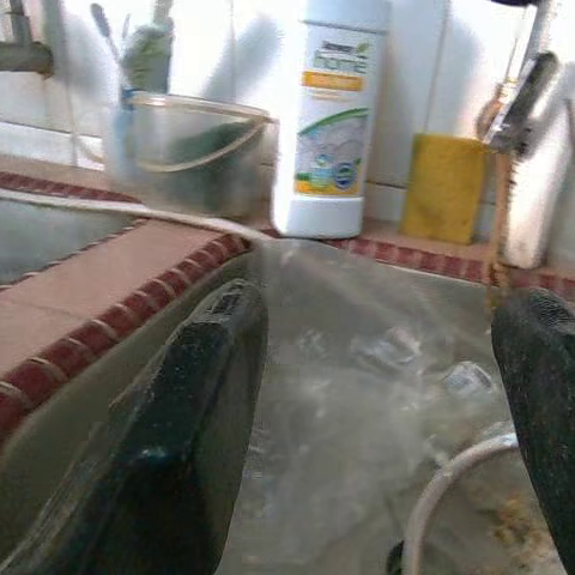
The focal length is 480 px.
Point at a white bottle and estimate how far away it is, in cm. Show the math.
Pixel: (333, 53)
Endpoints: (282, 111), (373, 123)
Apparent size = sqrt((373 - 282)^2 + (123 - 111)^2) = 92 px
Real size: about 7.1 cm
Depth = focal length * real size / apparent size = 480 * 7.1 / 92 = 37.0 cm
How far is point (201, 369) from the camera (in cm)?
6.6
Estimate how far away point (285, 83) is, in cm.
37.4
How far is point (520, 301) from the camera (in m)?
0.093
